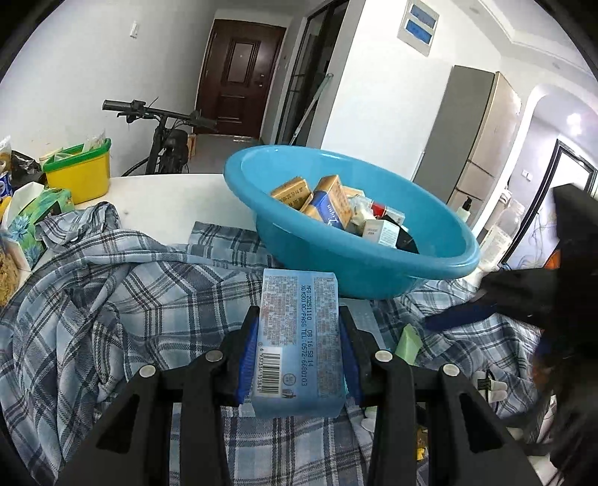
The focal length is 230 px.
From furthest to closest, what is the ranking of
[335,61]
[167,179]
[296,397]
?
[335,61]
[167,179]
[296,397]

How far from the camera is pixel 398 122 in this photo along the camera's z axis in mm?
1481

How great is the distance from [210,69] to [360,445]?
4.253 metres

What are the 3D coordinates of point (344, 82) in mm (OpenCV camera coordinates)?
(298, -1068, 1240)

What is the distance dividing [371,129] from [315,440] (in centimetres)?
176.0

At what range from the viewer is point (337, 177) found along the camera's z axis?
0.233 metres

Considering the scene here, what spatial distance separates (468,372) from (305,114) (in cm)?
174.7

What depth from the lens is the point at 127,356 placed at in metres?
0.116

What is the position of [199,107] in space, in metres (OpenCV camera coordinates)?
(-1.656, -2.285, 3.121)

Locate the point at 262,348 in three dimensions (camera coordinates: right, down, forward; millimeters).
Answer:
(-16, 48, 96)

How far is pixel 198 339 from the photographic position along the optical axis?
0.534 feet

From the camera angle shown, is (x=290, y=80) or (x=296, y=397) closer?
(x=296, y=397)

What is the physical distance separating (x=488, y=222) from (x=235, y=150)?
11.037 feet

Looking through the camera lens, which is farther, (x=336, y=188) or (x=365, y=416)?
(x=336, y=188)

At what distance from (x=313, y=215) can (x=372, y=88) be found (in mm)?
1598

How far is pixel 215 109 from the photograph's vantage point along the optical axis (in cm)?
322.9

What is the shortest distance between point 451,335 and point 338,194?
232mm

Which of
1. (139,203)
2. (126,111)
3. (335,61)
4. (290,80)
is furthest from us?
(290,80)

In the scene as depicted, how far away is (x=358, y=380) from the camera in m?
0.067

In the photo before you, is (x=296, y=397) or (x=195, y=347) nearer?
(x=296, y=397)

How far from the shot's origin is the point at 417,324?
0.230 meters

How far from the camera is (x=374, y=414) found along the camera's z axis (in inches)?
5.60

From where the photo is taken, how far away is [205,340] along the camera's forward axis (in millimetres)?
163
